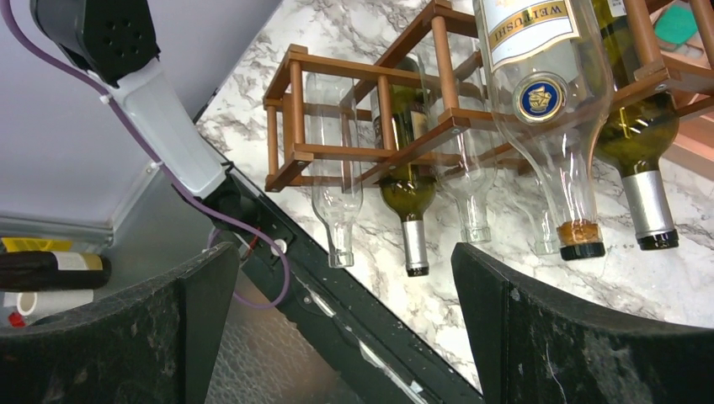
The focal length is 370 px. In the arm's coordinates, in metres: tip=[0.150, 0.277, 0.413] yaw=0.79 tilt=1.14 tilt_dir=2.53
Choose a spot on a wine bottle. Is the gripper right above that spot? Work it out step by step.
Wine bottle: pixel (641, 128)
Where the gripper would land: (454, 280)
Gap right in the image: about 0.189 m
Gap up in the image: about 0.123 m
Image right, in the arm's axes = (cos(yaw), sin(yaw)) = (cos(0.79), sin(0.79)) = (0.704, 0.710)
Image up, in the arm's axes = (-sin(yaw), cos(yaw)) = (-0.710, 0.704)
Move = gap right * image right + gap up * image up = 0.189 * (0.704, 0.710) + 0.123 * (-0.710, 0.704) = (0.046, 0.221) m
Target = tip + move = (0.150, 0.277) + (0.046, 0.221) = (0.196, 0.498) m
Distance to move = sqrt(0.046^2 + 0.221^2) = 0.226 m
Lined up (within 0.02 m)? 0.226 >= 0.02, so no
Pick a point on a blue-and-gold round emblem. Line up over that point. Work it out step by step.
Blue-and-gold round emblem: pixel (539, 98)
Where the gripper would land: (454, 280)
Gap right in the image: about 0.097 m
Gap up in the image: about 0.118 m
Image right, in the arm's axes = (cos(yaw), sin(yaw)) = (cos(0.79), sin(0.79)) = (0.704, 0.710)
Image up, in the arm's axes = (-sin(yaw), cos(yaw)) = (-0.710, 0.704)
Move = gap right * image right + gap up * image up = 0.097 * (0.704, 0.710) + 0.118 * (-0.710, 0.704) = (-0.015, 0.152) m
Target = tip + move = (0.150, 0.277) + (-0.015, 0.152) = (0.135, 0.429) m
Distance to move = sqrt((-0.015)^2 + 0.152^2) = 0.153 m
Already lined up (within 0.02 m)? 0.153 >= 0.02, so no
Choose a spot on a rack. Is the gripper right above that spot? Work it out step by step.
Rack: pixel (665, 73)
Where the gripper would land: (454, 280)
Gap right in the image: about 0.186 m
Gap up in the image: about 0.136 m
Image right, in the arm's axes = (cos(yaw), sin(yaw)) = (cos(0.79), sin(0.79)) = (0.704, 0.710)
Image up, in the arm's axes = (-sin(yaw), cos(yaw)) = (-0.710, 0.704)
Move = gap right * image right + gap up * image up = 0.186 * (0.704, 0.710) + 0.136 * (-0.710, 0.704) = (0.034, 0.228) m
Target = tip + move = (0.150, 0.277) + (0.034, 0.228) = (0.184, 0.505) m
Distance to move = sqrt(0.034^2 + 0.228^2) = 0.231 m
Lined up (within 0.02 m)? 0.231 >= 0.02, so no
